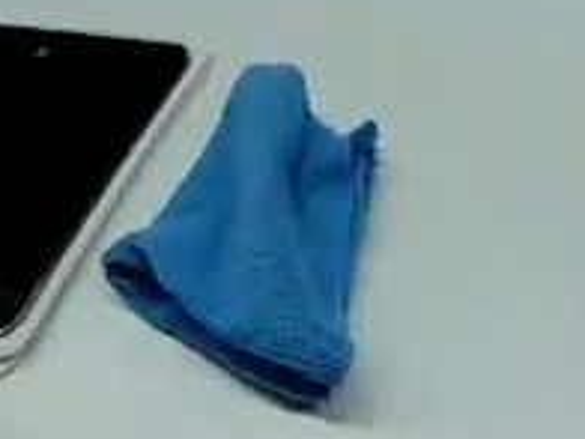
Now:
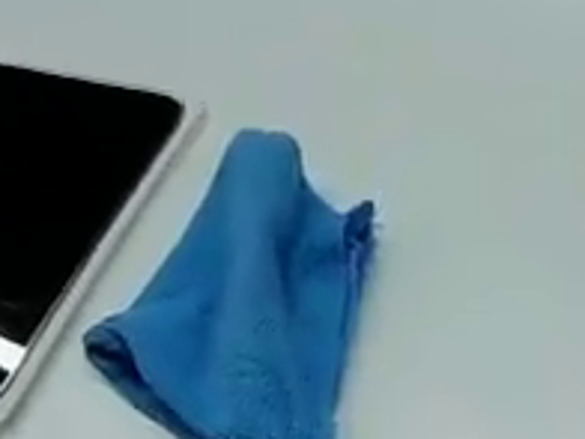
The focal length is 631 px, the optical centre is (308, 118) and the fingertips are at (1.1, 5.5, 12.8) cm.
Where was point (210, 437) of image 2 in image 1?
[226, 334]
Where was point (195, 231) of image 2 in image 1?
[210, 153]
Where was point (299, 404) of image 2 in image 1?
[314, 298]
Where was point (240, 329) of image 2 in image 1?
[253, 235]
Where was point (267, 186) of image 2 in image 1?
[275, 113]
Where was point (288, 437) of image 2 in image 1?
[303, 327]
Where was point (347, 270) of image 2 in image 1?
[354, 184]
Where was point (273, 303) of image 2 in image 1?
[284, 213]
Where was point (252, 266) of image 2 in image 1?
[263, 182]
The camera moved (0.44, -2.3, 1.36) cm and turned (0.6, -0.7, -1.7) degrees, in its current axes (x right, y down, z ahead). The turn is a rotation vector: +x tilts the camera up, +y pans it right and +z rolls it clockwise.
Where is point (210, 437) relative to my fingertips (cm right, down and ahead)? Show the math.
In image 1: (226, 334)
Lens distortion: too large to triangulate
Depth ≈ 14.5 cm
Right of the camera ≈ -2.5 cm
Down from the camera ≈ 8.1 cm
Offset = (right, down, depth) - fingertips = (-2.5, 8.1, 14.5) - (1.1, 5.5, 12.8) = (-3.6, 2.6, 1.7) cm
Between the fingers? no
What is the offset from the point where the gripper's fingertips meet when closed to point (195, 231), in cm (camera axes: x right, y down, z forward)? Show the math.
In image 1: (210, 153)
Lens distortion: small
With the camera's turn undone = (210, 153) rotated by (-0.6, 0.7, 1.7) degrees = (217, 157)
Parallax in y = 157 - 231 = -74 px
Pixels from centre = 157 - 118 = 39 px
Depth = (focal length * move down - pixels from centre * move ahead) / parallax = (631 * (-2.3) - 39 * 1.36) / (-74) = (-1451.3 - 53.04) / (-74) = -1504.34 / (-74) = 20.3 cm
Right of the camera = (x - centre x) * depth / focal length = (195 - 308) * 20.3 / 631 = -3.6 cm
Down from the camera = (y - centre y) * depth / focal length = (231 - 118) * 20.3 / 631 = 3.6 cm
Offset = (right, down, depth) - fingertips = (-3.6, 3.6, 20.3) - (1.1, 5.5, 12.8) = (-4.7, -1.9, 7.5) cm
Between the fingers? no
